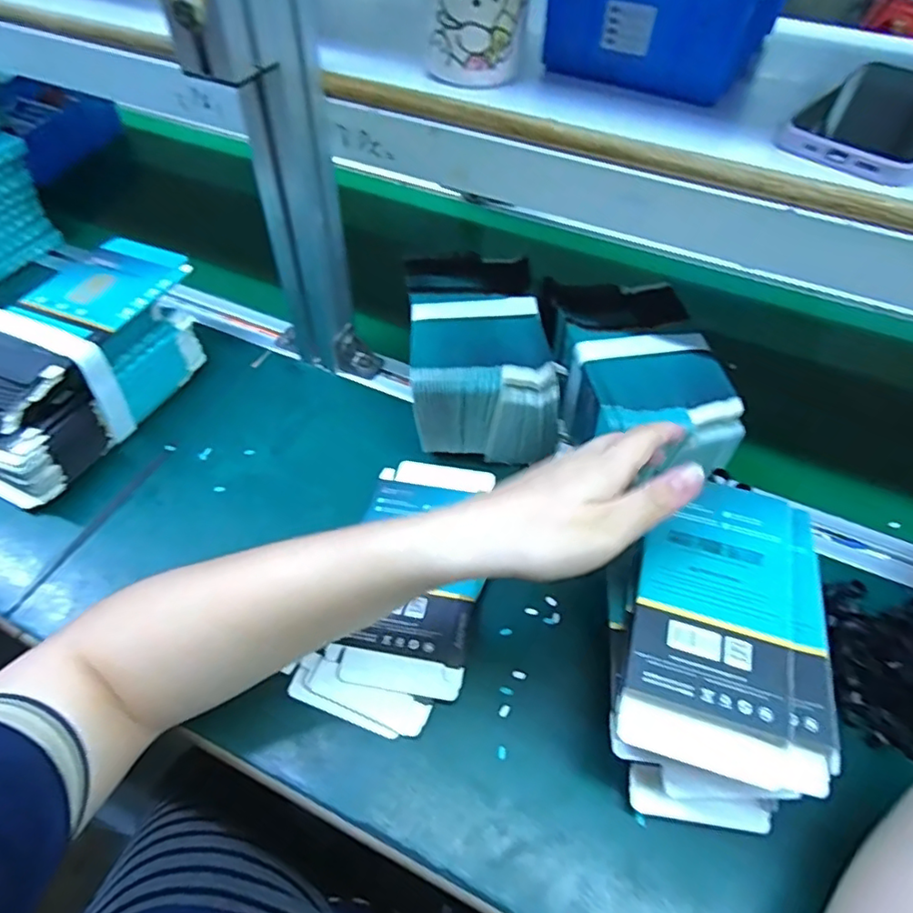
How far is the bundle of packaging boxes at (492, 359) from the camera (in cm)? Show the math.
Edges: (484, 259), (484, 461)
Actual size ≈ 16.6 cm
Size in the image = 461 - 259 = 202 px
Focal length ≈ 590 px
Depth = focal length · actual size / size in the image = 590 · 16.6 / 202 = 48.5 cm
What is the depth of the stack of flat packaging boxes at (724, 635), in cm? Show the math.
Edges: (719, 483), (726, 827)
Actual size ≈ 20.2 cm
Size in the image = √((726 - 719)² + (827 - 483)²) = 344 px
Depth = focal length · actual size / size in the image = 590 · 20.2 / 344 = 34.6 cm
